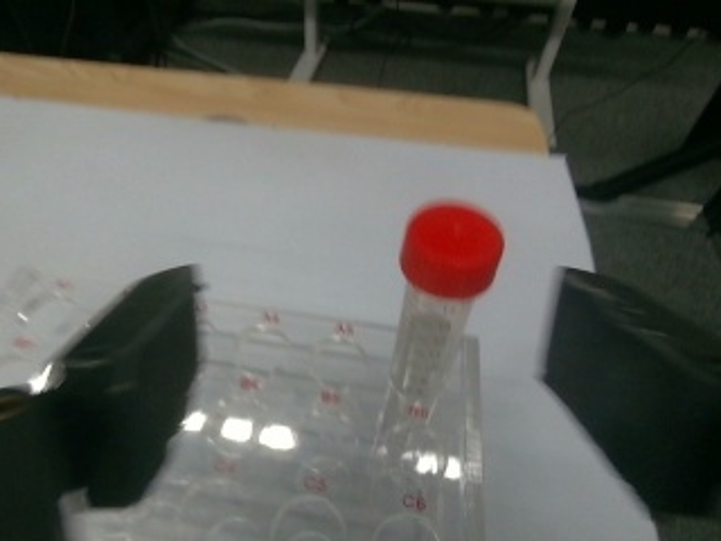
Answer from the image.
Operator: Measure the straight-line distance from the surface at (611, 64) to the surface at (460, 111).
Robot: 64.8 inches
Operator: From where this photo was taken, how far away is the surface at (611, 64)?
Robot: 68.4 inches
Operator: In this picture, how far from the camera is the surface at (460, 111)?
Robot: 15.9 inches
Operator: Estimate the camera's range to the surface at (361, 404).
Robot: 5.6 inches
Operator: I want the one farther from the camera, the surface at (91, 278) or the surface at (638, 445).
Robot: the surface at (91, 278)
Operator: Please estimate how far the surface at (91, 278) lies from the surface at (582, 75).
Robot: 70.6 inches
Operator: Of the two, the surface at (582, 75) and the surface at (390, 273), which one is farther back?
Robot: the surface at (582, 75)
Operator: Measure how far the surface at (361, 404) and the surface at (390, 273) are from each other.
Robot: 5.0 inches
